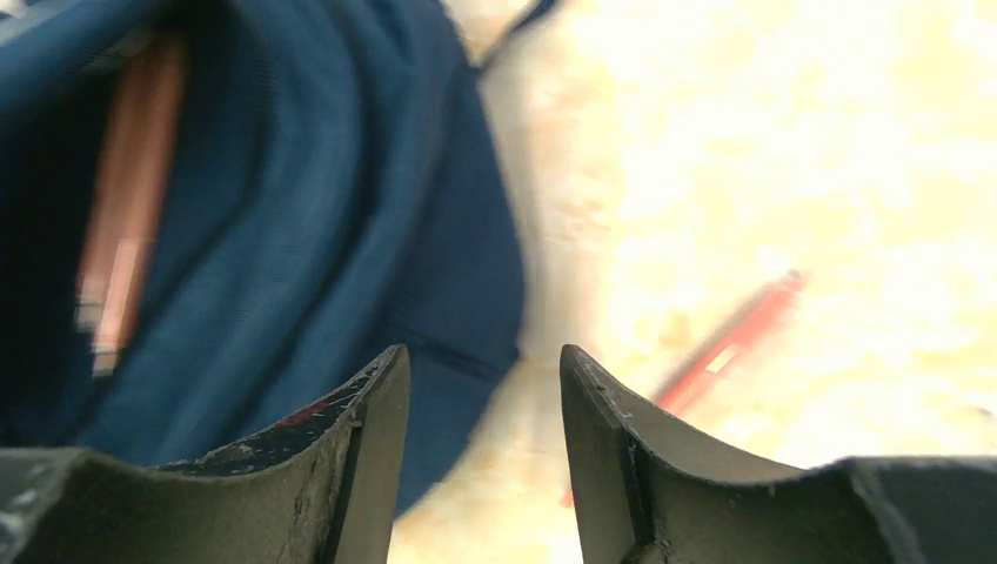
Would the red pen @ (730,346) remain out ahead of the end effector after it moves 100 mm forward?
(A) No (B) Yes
A
